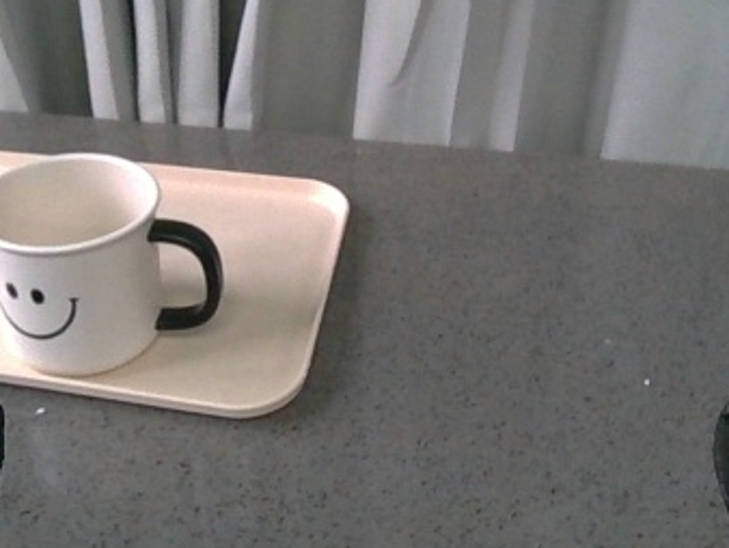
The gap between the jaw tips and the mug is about 16 inches.
